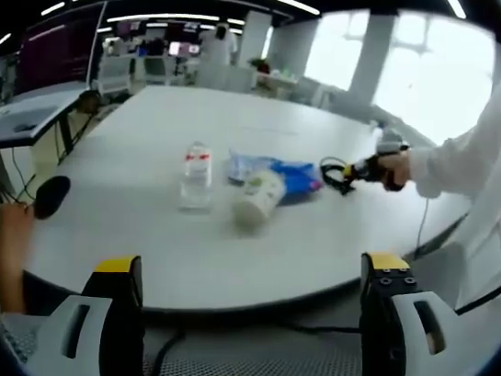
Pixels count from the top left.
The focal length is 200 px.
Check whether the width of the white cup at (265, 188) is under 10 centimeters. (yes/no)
yes
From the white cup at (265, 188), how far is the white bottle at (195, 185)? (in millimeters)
The distance separating the white cup at (265, 188) and the white bottle at (195, 185) is roughly 121 millimeters.
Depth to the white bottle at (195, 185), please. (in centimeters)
Relative to the camera, the white bottle at (195, 185) sits at a depth of 33.2 centimeters.
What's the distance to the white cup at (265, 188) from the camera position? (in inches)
The distance between the lens and the white cup at (265, 188) is 12.0 inches.
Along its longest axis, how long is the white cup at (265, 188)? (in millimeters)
Judging from the image, the white cup at (265, 188) is about 101 millimeters long.
